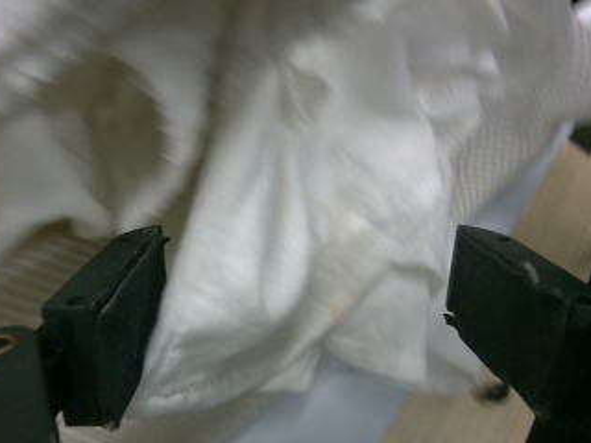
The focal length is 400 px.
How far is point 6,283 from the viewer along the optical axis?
0.11 metres

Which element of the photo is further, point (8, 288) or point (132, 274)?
point (8, 288)

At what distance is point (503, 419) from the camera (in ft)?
0.59

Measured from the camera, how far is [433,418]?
0.554ft

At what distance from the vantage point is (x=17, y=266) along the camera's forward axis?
112 mm

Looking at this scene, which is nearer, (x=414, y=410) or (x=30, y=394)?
(x=30, y=394)

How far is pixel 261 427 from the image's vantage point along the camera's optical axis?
0.12 meters

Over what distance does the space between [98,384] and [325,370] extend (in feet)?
0.33

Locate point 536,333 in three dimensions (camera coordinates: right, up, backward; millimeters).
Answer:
(39, -18, -67)

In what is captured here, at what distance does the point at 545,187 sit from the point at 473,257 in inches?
8.45

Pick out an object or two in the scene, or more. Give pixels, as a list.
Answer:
- white garment (292, 240)

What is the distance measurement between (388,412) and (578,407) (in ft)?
0.34

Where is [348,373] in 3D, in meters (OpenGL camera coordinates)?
(0.020, -0.059, -0.156)

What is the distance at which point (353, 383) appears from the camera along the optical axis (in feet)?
0.51

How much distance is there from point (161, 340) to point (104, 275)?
0.02m

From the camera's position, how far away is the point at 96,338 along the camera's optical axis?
6.3cm

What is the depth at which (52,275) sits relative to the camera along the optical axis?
114mm

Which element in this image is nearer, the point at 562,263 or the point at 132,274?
the point at 132,274
